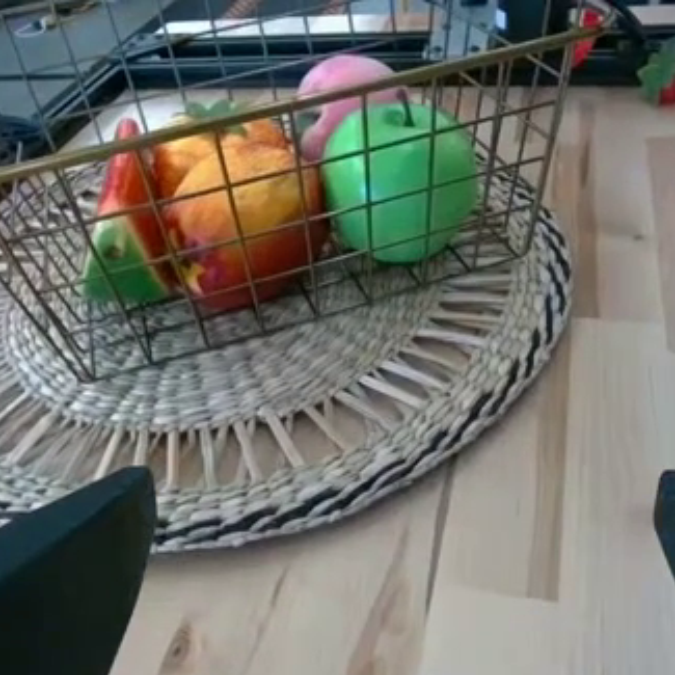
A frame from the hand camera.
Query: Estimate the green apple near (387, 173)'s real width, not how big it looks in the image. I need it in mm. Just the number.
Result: 73
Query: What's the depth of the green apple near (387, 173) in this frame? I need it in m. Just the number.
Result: 0.318
